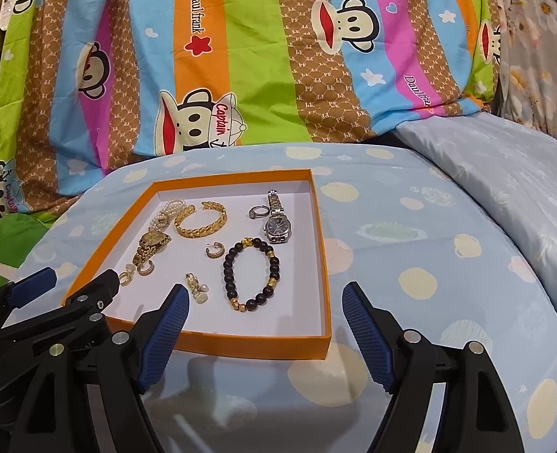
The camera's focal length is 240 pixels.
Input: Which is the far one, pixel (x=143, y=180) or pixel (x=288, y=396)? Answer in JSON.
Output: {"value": "pixel (x=143, y=180)"}
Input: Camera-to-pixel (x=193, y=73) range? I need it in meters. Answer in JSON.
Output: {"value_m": 0.469}
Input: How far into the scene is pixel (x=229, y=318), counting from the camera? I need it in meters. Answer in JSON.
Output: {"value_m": 0.166}
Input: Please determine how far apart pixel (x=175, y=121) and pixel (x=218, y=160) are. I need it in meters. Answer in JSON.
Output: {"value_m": 0.185}
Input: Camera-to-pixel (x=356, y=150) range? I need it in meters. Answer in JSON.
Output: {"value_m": 0.413}
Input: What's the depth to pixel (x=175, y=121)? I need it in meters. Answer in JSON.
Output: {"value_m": 0.477}
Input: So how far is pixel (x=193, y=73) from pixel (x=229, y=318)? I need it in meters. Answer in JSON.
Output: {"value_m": 0.546}
